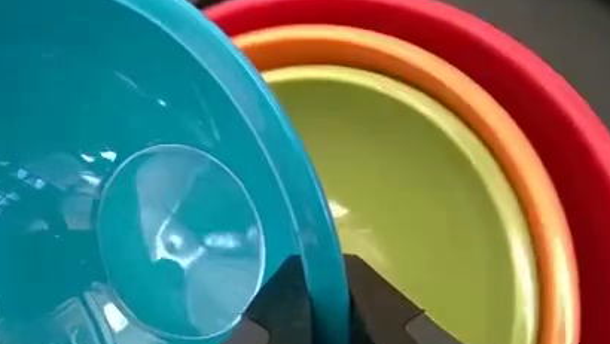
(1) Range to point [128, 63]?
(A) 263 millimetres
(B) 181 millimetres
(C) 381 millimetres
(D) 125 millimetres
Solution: D
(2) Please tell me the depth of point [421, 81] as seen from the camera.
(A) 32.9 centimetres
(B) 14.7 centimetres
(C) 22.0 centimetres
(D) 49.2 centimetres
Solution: C
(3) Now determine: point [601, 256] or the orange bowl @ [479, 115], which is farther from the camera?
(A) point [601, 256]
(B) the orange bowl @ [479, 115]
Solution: B
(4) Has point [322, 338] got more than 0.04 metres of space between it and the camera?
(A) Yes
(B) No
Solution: A
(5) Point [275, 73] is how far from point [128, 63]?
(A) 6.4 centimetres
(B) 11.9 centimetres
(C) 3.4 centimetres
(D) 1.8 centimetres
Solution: B
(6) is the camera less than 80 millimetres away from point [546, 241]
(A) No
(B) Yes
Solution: A
